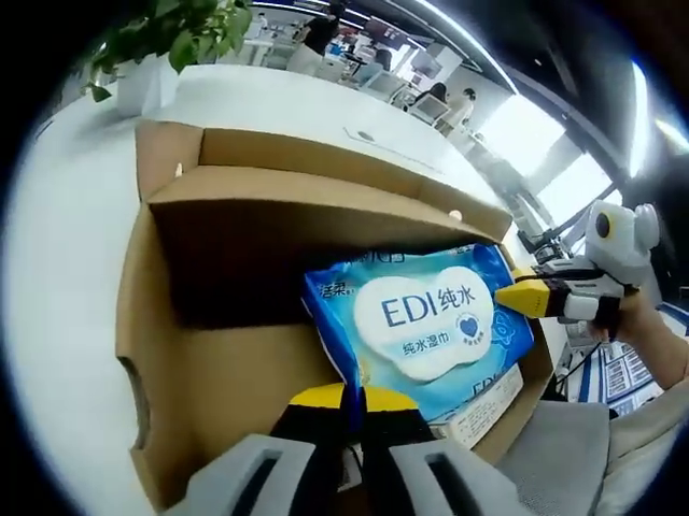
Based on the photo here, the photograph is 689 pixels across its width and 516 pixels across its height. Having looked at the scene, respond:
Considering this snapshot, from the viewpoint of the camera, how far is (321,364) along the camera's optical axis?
152 mm

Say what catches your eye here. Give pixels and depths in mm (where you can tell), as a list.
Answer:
- white table [65,269]
- open cardboard shoe box [216,355]: 121 mm

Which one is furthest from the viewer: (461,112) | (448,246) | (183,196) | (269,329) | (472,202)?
(461,112)

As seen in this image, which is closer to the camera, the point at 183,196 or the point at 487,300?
the point at 183,196

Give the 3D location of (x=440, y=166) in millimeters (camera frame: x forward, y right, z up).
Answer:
(551, 243, 324)

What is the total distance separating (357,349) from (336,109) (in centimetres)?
57.8

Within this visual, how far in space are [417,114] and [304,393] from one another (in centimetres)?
315.1

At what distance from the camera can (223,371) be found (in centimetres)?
11.9

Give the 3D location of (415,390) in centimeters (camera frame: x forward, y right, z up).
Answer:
(11.6, 3.5, -6.3)

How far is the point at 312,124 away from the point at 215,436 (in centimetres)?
46.2

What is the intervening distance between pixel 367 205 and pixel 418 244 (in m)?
0.051

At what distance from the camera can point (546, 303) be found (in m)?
0.129

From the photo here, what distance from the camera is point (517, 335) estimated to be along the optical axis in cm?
14.4

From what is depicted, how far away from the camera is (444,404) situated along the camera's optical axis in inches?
4.63

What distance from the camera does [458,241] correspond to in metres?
0.174

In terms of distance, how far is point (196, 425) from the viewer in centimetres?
9.0

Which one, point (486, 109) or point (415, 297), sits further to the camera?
point (486, 109)

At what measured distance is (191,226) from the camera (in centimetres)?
8.0
